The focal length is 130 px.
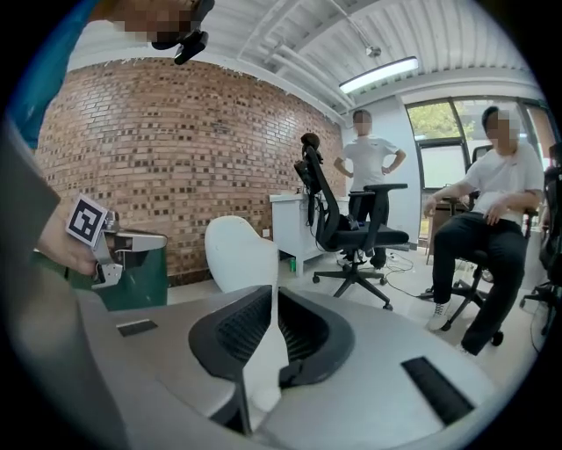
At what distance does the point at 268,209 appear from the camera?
60.64 inches

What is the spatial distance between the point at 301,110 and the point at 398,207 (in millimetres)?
2227

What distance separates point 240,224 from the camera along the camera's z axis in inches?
44.81

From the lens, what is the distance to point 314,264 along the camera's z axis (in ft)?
5.00

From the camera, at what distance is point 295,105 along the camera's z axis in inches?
65.91

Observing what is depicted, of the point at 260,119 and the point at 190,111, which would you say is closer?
the point at 190,111

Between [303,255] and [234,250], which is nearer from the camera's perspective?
[234,250]

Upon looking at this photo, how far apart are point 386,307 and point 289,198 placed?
1.17 metres

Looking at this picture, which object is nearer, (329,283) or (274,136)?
(329,283)

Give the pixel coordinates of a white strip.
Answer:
(262, 356)

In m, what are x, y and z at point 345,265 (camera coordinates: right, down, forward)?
(0.689, 0.470, 1.219)

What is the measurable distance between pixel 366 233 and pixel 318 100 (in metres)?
2.38

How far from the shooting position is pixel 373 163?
1084mm

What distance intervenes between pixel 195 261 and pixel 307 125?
240.5 centimetres

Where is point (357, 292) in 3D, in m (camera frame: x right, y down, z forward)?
(0.652, 0.591, 0.903)

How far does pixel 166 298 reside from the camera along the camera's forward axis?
69.5cm

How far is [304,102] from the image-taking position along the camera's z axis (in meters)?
1.78

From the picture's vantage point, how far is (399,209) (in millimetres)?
1710
